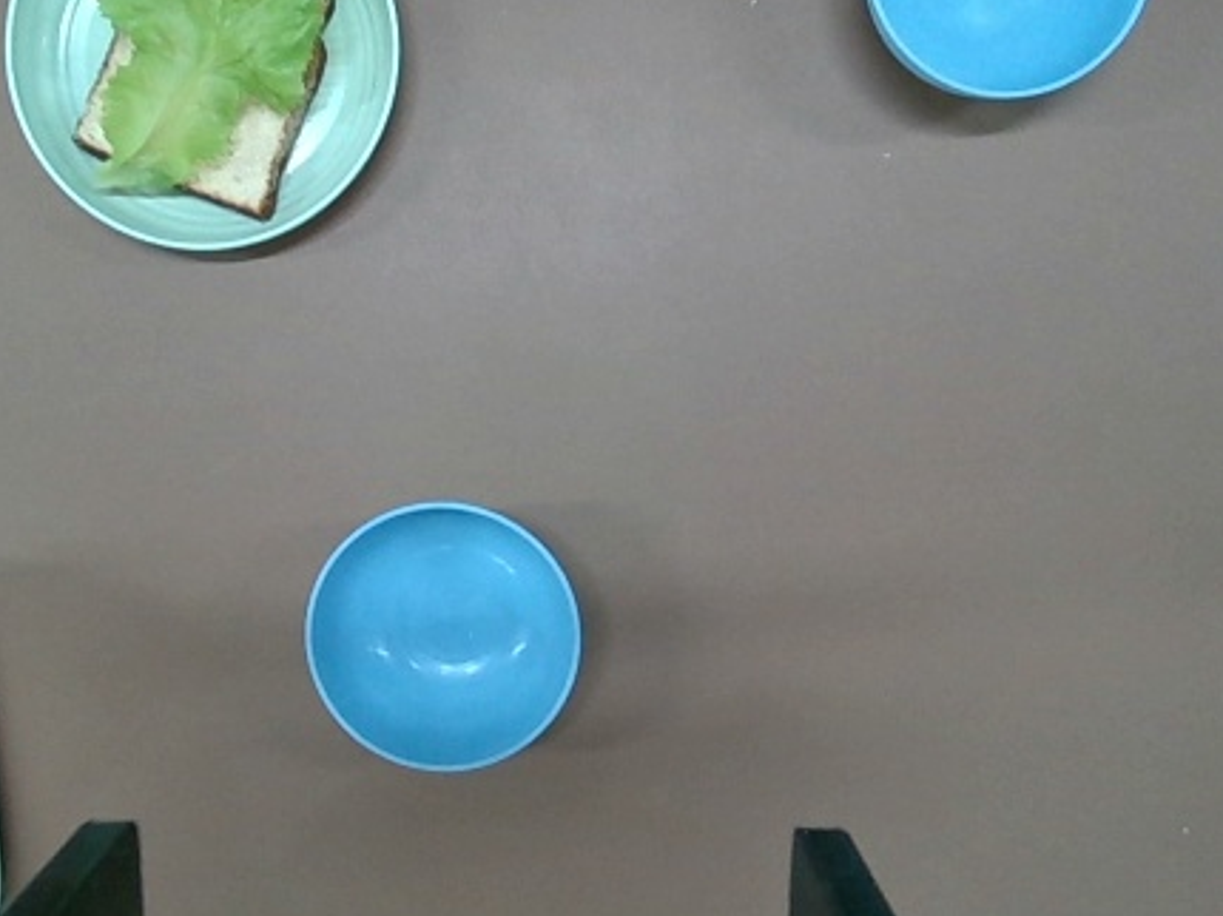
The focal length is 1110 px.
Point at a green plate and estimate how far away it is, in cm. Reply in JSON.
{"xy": [61, 32], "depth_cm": 56.0}
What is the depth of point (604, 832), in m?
0.598
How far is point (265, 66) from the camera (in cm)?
53.5
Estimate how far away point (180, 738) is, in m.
0.601
